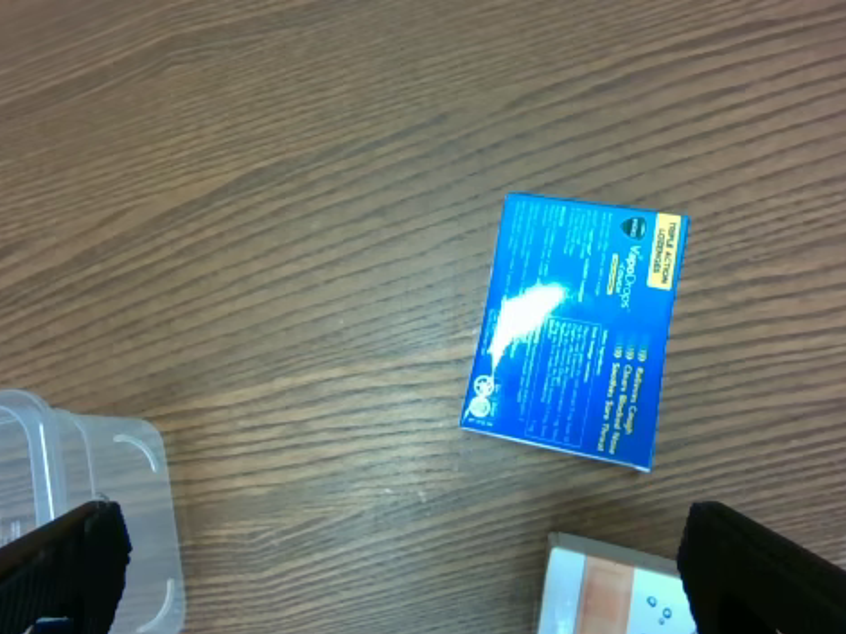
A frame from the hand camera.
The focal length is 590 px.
**What's the along-axis gap between the gripper tips and the blue box @ (563, 396) (millimetres)?**
149mm

**Figure out whether the blue box @ (563, 396) lies left or right of the hand.**
Right

